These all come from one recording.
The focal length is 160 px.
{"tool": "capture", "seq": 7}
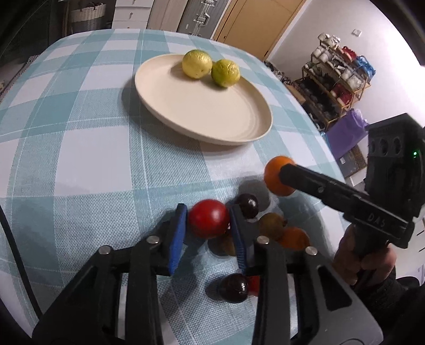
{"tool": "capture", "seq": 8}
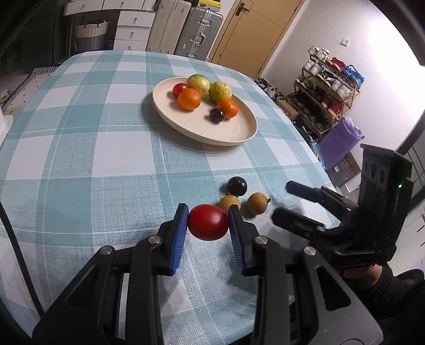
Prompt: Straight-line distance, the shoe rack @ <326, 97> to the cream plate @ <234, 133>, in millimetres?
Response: 1615 mm

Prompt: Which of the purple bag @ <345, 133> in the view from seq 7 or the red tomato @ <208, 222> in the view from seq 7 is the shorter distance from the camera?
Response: the red tomato

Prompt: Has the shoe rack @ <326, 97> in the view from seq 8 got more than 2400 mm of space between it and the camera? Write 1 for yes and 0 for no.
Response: 0

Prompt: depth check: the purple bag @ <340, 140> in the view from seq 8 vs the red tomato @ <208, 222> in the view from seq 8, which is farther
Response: the purple bag

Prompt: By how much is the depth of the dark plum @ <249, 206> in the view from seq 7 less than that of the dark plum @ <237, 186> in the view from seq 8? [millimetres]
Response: 59 mm

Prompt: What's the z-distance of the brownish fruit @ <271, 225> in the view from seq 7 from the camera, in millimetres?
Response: 129 mm

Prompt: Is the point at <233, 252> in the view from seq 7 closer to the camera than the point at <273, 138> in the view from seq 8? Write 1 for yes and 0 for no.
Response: 1

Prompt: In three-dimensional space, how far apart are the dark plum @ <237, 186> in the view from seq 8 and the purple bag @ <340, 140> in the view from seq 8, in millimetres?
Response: 1506 mm

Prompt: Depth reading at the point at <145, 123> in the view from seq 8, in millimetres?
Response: 226 mm

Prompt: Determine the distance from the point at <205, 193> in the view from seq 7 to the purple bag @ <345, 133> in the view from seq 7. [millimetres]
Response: 1538 mm

